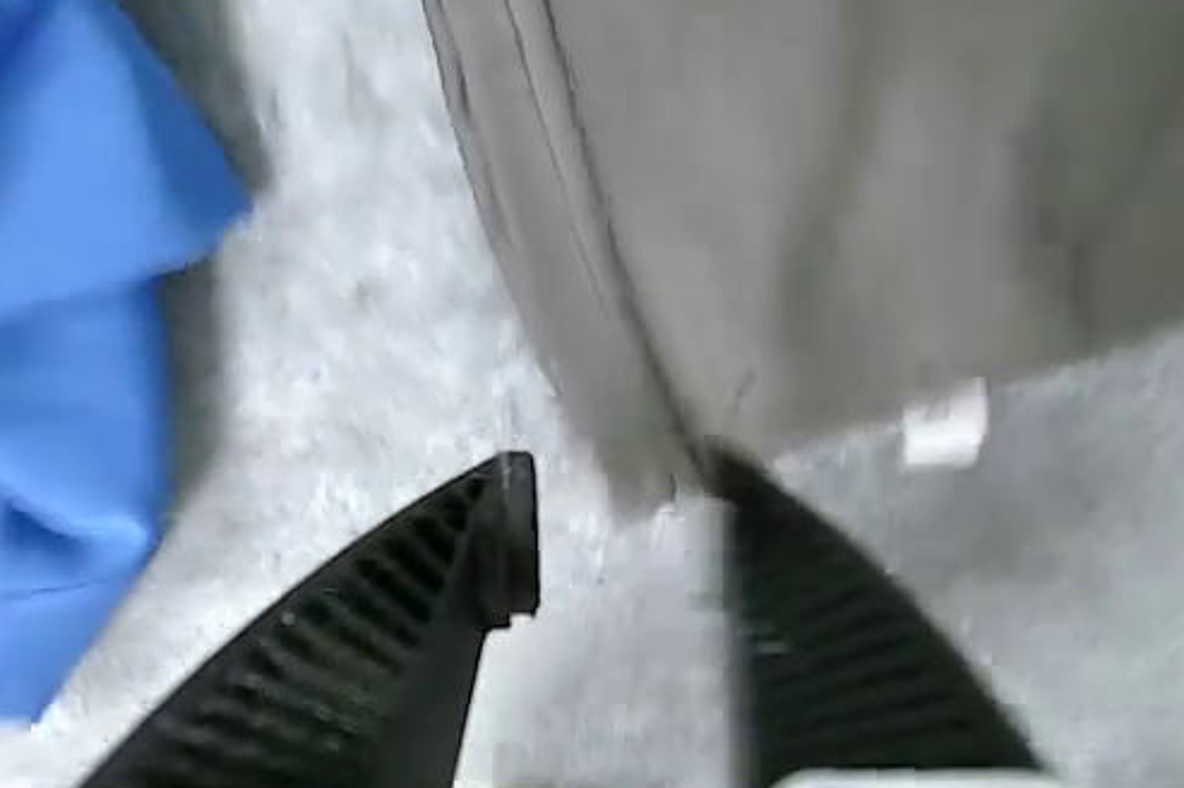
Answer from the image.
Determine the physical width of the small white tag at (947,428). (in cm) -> 1.8
